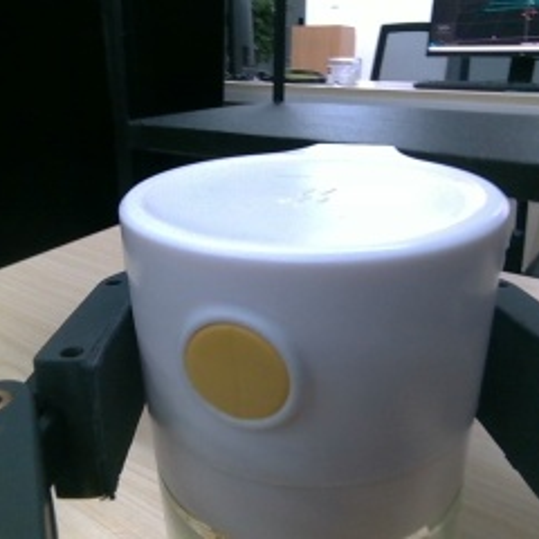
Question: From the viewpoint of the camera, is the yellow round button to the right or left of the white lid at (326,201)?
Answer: left

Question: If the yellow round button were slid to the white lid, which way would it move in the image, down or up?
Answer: up

